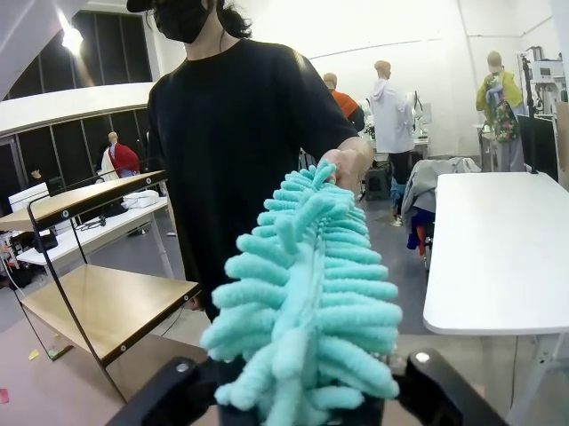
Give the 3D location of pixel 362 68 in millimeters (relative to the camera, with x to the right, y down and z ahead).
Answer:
(1348, -2691, 5016)

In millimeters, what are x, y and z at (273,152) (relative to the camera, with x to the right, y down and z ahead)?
(-22, -139, 616)

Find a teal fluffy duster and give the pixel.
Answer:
(311,284)

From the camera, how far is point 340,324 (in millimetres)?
83

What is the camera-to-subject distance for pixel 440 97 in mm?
4912

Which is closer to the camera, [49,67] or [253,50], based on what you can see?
[253,50]

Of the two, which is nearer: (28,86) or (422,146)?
(422,146)

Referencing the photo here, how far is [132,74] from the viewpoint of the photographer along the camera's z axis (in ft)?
20.156

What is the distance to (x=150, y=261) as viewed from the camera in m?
3.325

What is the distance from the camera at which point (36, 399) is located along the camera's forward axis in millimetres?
430

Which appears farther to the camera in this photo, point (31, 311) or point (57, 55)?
point (57, 55)

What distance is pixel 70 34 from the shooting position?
10.624 ft

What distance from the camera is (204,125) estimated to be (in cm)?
60.6

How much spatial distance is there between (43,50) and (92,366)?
262.77 inches

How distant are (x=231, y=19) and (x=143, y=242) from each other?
154.12 inches

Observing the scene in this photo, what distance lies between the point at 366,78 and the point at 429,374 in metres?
5.779

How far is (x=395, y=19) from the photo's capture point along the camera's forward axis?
4.546 meters

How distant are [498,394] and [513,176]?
980 mm
